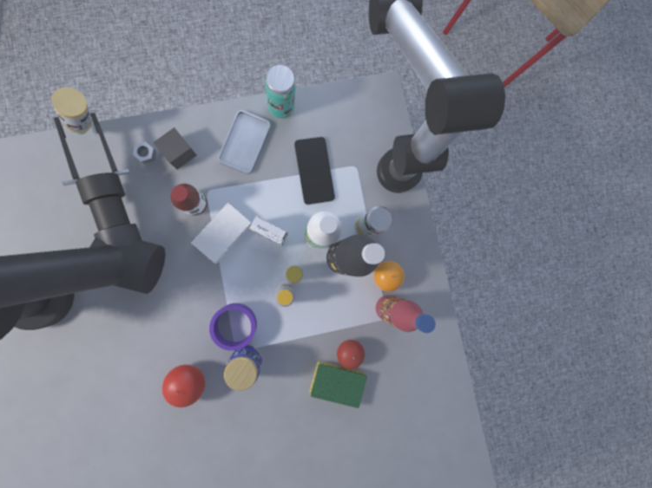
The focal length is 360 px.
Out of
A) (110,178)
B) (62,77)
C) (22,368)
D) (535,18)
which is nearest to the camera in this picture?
(110,178)

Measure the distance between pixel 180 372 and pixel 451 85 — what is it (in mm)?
695

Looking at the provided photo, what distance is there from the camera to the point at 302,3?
1719 mm

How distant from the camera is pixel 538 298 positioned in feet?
5.777

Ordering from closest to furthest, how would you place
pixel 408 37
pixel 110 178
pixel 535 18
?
pixel 408 37, pixel 110 178, pixel 535 18

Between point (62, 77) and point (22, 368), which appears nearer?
point (22, 368)

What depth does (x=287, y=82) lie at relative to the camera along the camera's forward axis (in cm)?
71.0

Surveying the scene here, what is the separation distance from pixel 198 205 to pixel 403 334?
1.740ft

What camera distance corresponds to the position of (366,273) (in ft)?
2.084

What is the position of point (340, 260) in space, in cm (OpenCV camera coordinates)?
(2.6, 2.9, 63.5)

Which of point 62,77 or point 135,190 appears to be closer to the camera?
point 135,190

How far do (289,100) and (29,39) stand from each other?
1.577 m

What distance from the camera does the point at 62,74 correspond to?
158.2cm

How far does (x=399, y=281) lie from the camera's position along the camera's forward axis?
2.569ft

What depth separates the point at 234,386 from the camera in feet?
2.253

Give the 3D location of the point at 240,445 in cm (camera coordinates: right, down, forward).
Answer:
(-18.5, 43.4, 78.3)

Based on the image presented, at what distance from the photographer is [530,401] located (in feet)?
5.663

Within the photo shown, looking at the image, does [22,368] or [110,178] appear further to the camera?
[22,368]

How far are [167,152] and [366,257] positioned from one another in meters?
0.490

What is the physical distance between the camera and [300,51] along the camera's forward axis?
67.09 inches

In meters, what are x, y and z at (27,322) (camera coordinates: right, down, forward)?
(-0.592, 0.157, 0.720)

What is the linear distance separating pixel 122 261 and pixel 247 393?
378mm
